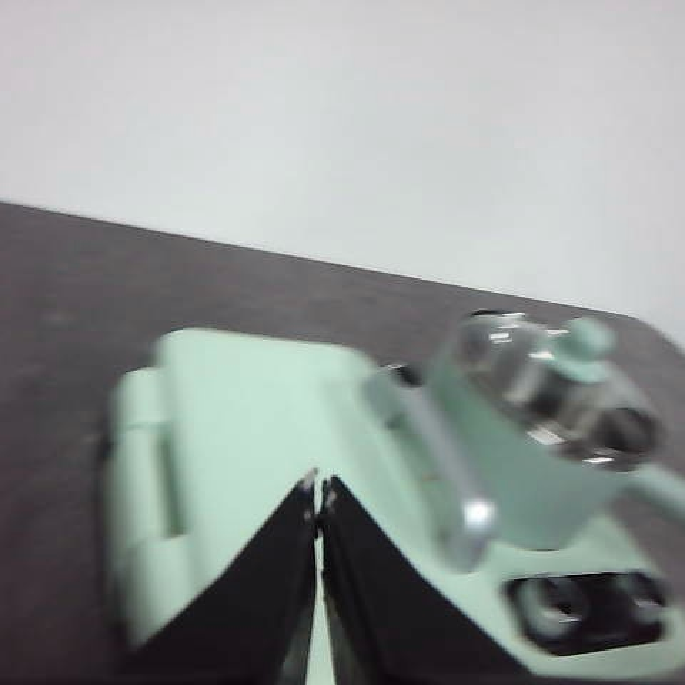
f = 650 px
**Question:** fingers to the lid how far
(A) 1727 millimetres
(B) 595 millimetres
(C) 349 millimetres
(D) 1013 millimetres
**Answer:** C

